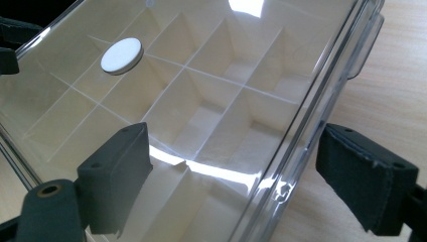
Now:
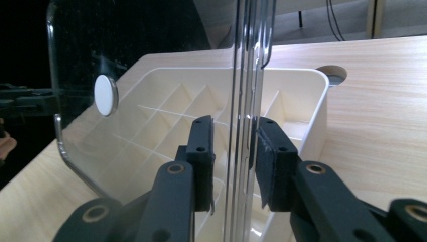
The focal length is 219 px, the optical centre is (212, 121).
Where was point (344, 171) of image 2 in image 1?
hidden
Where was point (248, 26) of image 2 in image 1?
moved
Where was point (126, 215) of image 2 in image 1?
on the gripper
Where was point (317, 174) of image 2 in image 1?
on the gripper
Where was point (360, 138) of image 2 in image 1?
[384, 108]
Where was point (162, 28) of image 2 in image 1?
out of view
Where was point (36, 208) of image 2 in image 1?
out of view
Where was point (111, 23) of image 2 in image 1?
out of view
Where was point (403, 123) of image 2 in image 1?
out of view
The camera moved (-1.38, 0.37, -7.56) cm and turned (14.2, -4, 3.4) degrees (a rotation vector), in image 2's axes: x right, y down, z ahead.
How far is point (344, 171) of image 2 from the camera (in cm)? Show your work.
In image 1: hidden, so can't triangulate
Estimated depth ≈ 21.2 cm
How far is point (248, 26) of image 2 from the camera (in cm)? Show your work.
In image 1: it moved, so can't triangulate
Estimated depth ≈ 7.2 cm
